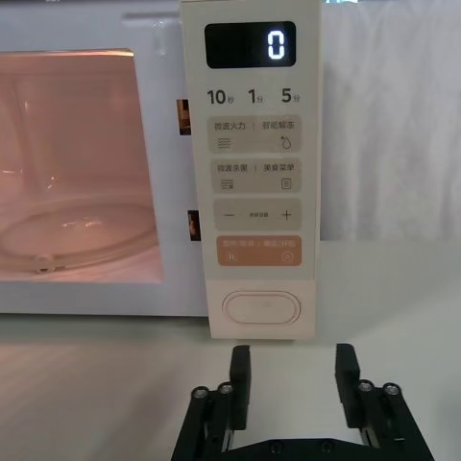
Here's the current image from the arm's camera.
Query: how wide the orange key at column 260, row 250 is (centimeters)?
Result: Best guess: 2.3 cm.
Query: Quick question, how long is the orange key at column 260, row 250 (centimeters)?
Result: My estimate is 5.8 cm.
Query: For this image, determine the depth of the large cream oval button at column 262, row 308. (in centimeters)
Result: It's roughly 28.1 cm from the lens.
